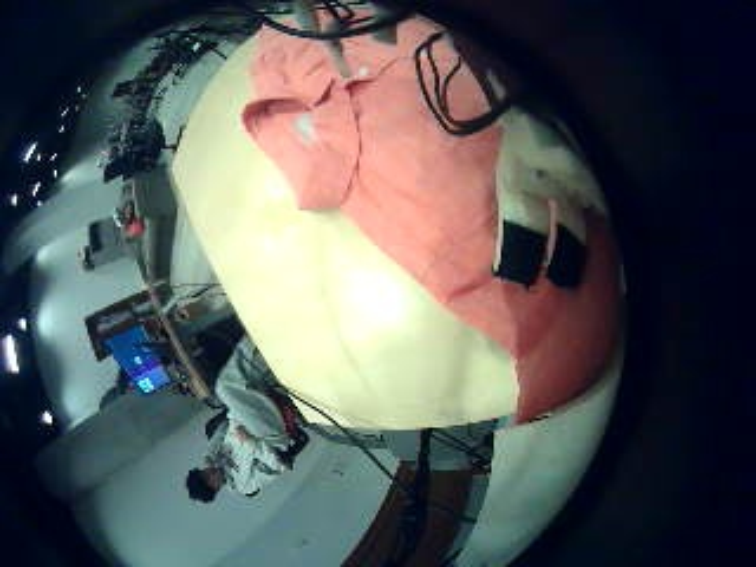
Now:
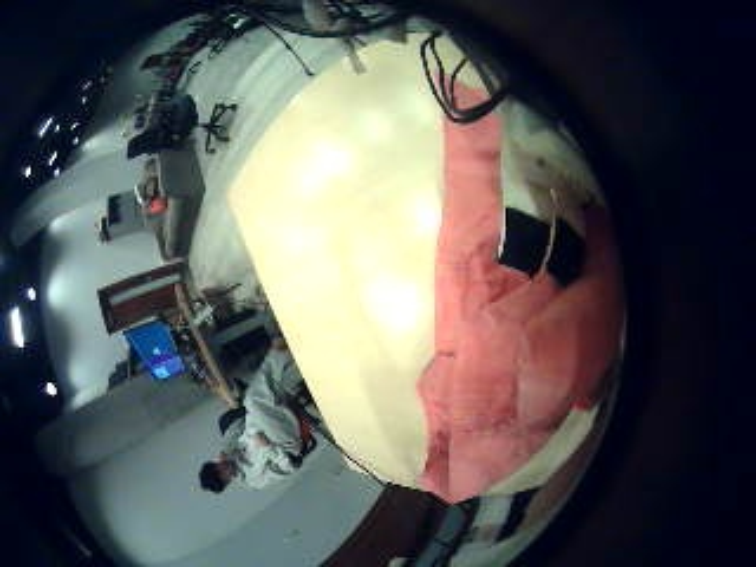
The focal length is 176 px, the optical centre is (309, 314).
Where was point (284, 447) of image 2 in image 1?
[268, 441]
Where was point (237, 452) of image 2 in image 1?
[224, 457]
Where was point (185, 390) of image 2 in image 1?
[172, 404]
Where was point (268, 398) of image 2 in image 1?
[239, 381]
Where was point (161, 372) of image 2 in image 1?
[146, 384]
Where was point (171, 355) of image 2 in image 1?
[153, 364]
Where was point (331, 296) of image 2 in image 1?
[221, 184]
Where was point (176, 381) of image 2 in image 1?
[162, 394]
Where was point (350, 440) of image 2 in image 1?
[284, 361]
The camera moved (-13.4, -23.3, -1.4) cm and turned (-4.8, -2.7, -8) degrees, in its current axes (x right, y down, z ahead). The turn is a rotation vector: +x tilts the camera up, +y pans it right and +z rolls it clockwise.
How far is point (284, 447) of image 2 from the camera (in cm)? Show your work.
Match in image 1: (268, 441)
Lens distortion: too large to triangulate
Depth ≈ 98.6 cm
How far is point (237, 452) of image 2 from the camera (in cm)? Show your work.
Match in image 1: (224, 457)
Lens distortion: too large to triangulate
Depth ≈ 105.5 cm
